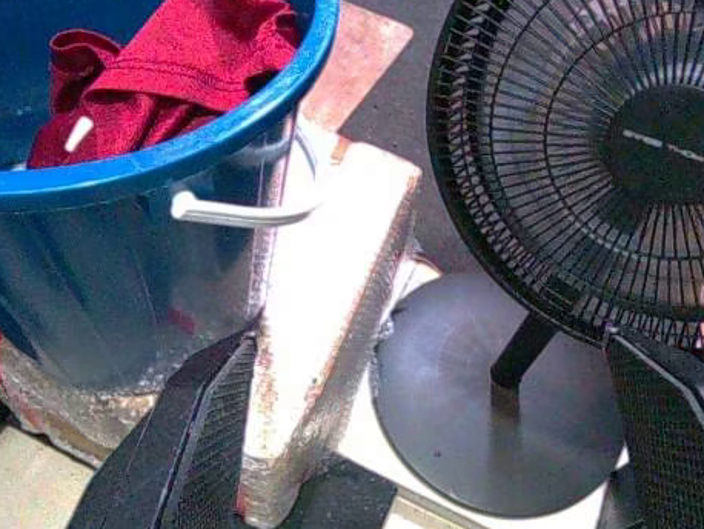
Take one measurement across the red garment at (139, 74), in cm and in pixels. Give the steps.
Physical size ~ 17.1 cm
Opposite edges: (47, 121), (285, 1)
Size in pixels = sqrt((285 - 47)**2 + (121 - 1)**2) = 267 px
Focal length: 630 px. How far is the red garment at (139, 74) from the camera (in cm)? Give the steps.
Depth = focal length * physical size / size in pixels = 630 * 17.1 / 267 = 40.3 cm
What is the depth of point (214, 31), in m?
0.392
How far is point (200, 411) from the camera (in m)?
0.085
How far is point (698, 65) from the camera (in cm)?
37.0
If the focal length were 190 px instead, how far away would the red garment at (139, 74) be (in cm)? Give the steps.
Depth = focal length * physical size / size in pixels = 190 * 17.1 / 267 = 12.2 cm
